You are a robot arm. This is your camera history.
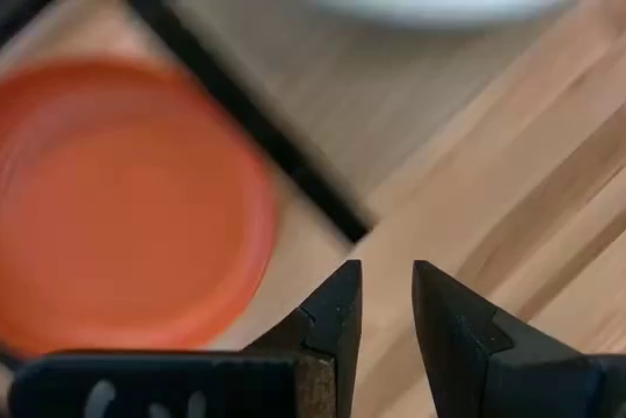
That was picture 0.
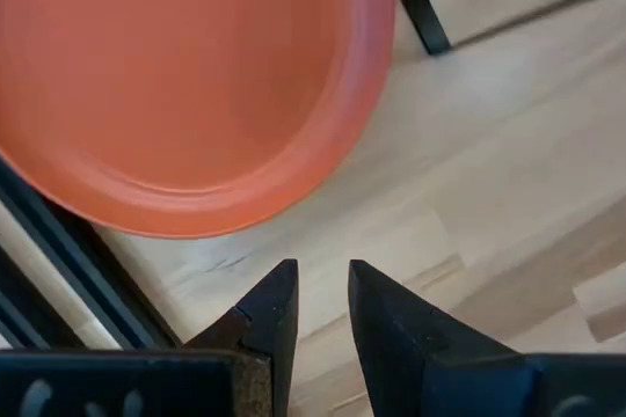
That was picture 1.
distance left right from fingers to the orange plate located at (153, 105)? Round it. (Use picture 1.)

Left 8 cm.

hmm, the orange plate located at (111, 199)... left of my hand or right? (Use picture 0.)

Left.

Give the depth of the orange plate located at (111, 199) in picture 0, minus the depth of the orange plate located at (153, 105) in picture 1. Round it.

6 cm.

